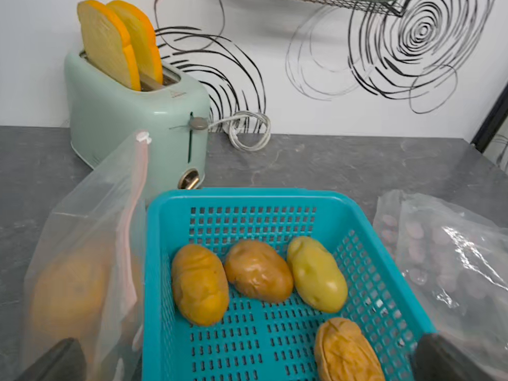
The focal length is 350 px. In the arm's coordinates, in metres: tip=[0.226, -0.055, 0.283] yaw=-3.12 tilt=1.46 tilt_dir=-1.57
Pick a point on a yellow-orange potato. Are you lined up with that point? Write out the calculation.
Yellow-orange potato: pixel (257, 271)
Spot straight below the gripper: below the image
Gap right in the image ≈ 0.061 m
Gap up in the image ≈ 0.216 m
Image right, in the arm's axes = (cos(yaw), sin(yaw)) = (cos(-3.12), sin(-3.12)) = (-1.000, -0.022)
Image up, in the arm's axes = (-sin(yaw), cos(yaw)) = (0.022, -1.000)
Move = gap right × image right + gap up × image up = 0.061 × (-1.000, -0.022) + 0.216 × (0.022, -1.000) = (-0.056, -0.217) m
New position = tip + move = (0.226, -0.055) + (-0.056, -0.217) = (0.170, -0.272) m
Length of the move = √((-0.056)² + (-0.217)²) = 0.224 m
Lined up (within 0.02 m)? 0.224 ≥ 0.02, so no
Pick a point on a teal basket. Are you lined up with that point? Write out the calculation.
Teal basket: pixel (223, 374)
Spot straight below the gripper: below the image
Gap right in the image ≈ 0.037 m
Gap up in the image ≈ 0.134 m
Image right, in the arm's axes = (cos(yaw), sin(yaw)) = (cos(-3.12), sin(-3.12)) = (-1.000, -0.022)
Image up, in the arm's axes = (-sin(yaw), cos(yaw)) = (0.022, -1.000)
Move = gap right × image right + gap up × image up = 0.037 × (-1.000, -0.022) + 0.134 × (0.022, -1.000) = (-0.034, -0.135) m
New position = tip + move = (0.226, -0.055) + (-0.034, -0.135) = (0.192, -0.190) m
Length of the move = √((-0.034)² + (-0.135)²) = 0.139 m
Lined up (within 0.02 m)? 0.139 ≥ 0.02, so no
